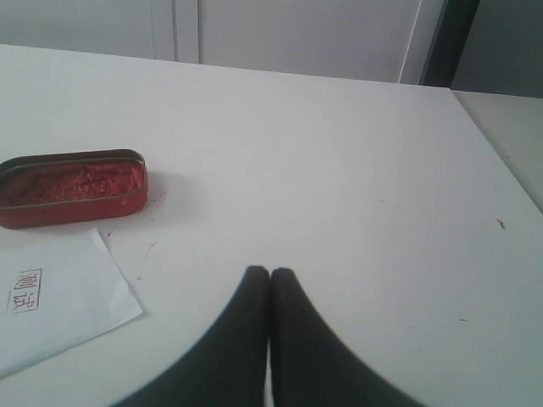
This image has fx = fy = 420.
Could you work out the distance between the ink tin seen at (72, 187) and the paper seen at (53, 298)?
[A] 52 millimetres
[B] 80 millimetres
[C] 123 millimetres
[C]
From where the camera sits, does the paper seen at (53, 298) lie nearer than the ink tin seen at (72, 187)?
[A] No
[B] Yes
[B]
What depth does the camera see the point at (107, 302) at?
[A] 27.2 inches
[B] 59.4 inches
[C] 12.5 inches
[C]
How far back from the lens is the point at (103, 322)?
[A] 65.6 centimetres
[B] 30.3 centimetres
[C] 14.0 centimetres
[B]
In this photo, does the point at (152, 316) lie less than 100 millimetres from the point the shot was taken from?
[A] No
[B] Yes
[A]
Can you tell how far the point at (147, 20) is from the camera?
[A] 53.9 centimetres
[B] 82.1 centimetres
[B]
